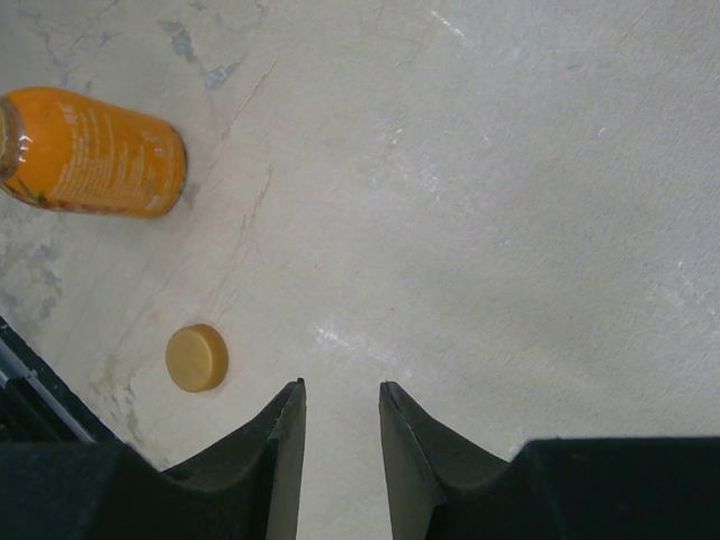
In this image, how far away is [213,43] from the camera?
0.287 metres

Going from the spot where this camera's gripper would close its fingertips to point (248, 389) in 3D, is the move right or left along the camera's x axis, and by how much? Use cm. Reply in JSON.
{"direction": "left", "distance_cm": 6.0}

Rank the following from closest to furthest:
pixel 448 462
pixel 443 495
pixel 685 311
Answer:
pixel 443 495
pixel 448 462
pixel 685 311

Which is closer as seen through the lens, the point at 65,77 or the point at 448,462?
the point at 448,462

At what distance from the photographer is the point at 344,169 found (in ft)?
0.821

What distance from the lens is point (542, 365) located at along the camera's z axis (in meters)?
0.210

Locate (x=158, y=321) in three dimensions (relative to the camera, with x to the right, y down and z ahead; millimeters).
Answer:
(-131, 33, 313)

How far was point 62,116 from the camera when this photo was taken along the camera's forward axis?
0.228 m

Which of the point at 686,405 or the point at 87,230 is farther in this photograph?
the point at 87,230

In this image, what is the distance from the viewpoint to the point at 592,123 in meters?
0.200

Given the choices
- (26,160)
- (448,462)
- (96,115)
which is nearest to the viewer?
(448,462)

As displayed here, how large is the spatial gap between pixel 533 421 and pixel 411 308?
7.3 centimetres

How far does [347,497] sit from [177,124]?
24.0cm

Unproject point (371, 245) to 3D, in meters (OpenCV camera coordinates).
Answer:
(0.006, -0.012, 0.245)

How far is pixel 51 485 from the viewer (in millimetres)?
31

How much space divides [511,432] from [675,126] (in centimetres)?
14.0

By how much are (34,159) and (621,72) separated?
10.13 inches

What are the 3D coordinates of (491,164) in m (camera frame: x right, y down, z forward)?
(0.058, -0.047, 0.218)

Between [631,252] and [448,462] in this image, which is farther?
[631,252]

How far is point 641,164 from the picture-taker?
0.632ft

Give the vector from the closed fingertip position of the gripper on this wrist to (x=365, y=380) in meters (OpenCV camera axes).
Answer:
(0.008, 0.019, 0.102)

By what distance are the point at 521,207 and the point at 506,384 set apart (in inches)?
3.06

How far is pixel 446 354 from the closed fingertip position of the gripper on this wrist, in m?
0.095

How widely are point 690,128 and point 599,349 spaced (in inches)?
3.58

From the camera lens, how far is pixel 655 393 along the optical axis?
19.2 centimetres

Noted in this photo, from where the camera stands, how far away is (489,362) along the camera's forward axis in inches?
8.65

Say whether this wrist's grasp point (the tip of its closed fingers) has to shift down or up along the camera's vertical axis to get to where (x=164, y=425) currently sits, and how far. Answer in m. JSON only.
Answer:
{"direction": "down", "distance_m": 0.064}
